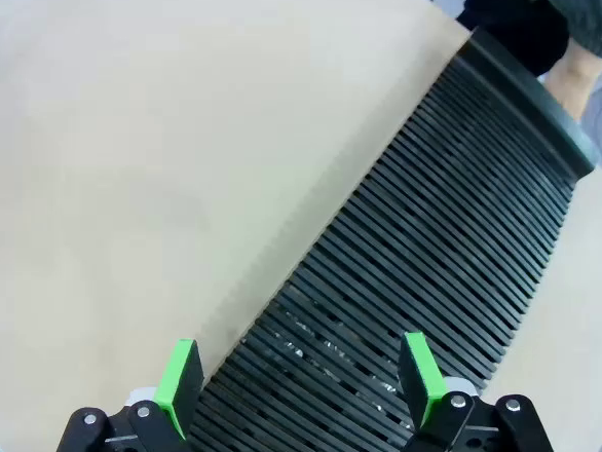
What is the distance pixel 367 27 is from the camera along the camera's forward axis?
0.314 meters

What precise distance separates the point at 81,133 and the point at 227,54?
13.6 cm

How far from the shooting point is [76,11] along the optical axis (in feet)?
0.887

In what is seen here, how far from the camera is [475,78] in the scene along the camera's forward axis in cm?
29.9

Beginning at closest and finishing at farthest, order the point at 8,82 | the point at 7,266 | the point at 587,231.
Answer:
the point at 7,266 → the point at 8,82 → the point at 587,231

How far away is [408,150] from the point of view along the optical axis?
273mm

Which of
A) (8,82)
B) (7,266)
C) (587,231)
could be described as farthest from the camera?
(587,231)

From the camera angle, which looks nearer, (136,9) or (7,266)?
(7,266)

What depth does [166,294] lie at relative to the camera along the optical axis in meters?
0.242

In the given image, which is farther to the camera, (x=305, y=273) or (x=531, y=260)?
(x=531, y=260)

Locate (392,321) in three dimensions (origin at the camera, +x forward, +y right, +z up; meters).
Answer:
(0.248, 0.065, -0.066)

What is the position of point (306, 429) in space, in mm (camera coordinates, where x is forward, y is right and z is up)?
(223, 4, -137)

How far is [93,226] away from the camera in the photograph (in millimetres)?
242

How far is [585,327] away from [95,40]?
1.798 feet

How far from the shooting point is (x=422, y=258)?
10.17 inches

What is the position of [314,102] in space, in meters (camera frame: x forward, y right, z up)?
(0.289, 0.011, 0.100)

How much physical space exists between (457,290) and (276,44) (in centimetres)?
25.0

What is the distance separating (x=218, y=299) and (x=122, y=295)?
69mm

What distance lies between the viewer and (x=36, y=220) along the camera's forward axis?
234 millimetres

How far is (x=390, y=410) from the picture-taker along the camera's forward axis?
0.766ft

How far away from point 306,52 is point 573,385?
1.351 ft

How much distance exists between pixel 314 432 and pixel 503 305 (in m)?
0.177

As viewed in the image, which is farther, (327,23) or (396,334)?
(327,23)
